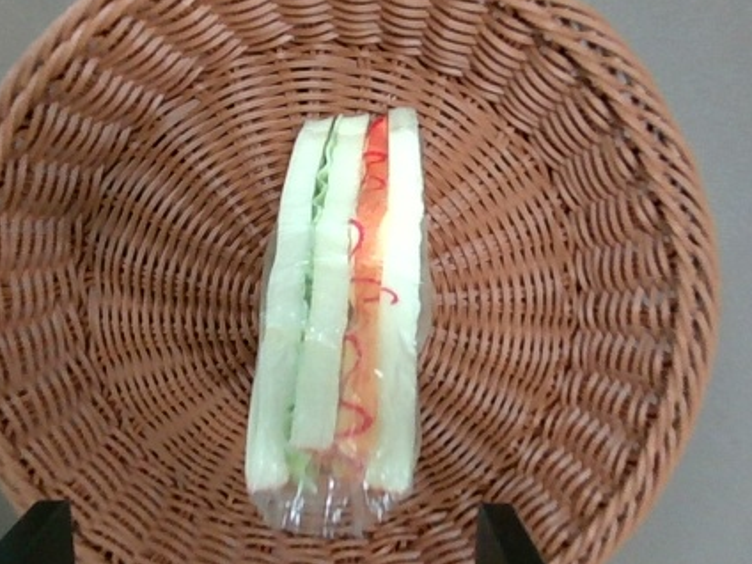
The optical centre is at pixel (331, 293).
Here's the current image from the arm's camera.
> Estimate the position of the sandwich with respect to the gripper's fingertips: three numbers x, y, z in cm, camera axes x right, y down, z forward.
(1.6, -4.1, 4.5)
